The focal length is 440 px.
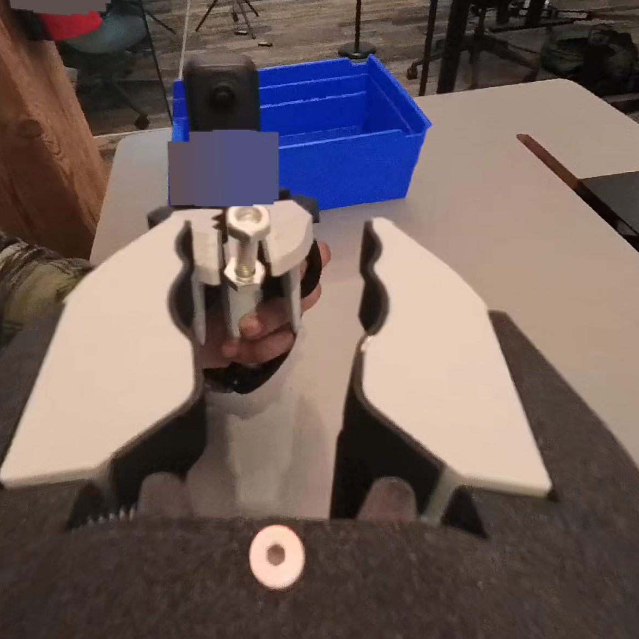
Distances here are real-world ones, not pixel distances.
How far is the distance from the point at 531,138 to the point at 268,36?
309.0 centimetres

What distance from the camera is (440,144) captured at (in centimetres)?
61.4

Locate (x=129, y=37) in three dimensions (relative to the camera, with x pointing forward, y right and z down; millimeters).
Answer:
(1862, -920, -1376)

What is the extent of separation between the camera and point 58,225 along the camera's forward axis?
0.77 m

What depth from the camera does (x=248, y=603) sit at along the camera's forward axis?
0.164 ft

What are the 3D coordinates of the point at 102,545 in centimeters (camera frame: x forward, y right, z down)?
(5.2, -2.5, 2.5)

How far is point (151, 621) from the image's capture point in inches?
1.89

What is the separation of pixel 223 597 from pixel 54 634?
0.02 m

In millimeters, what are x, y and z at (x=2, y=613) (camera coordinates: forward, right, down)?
(47, -32, 29)

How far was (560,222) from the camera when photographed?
20.03 inches

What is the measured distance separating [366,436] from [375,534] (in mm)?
20

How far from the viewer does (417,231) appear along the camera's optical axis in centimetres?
50.1

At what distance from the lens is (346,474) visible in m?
0.34

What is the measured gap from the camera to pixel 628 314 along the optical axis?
43.2cm

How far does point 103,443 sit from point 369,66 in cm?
64.8

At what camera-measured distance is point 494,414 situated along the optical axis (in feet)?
0.25
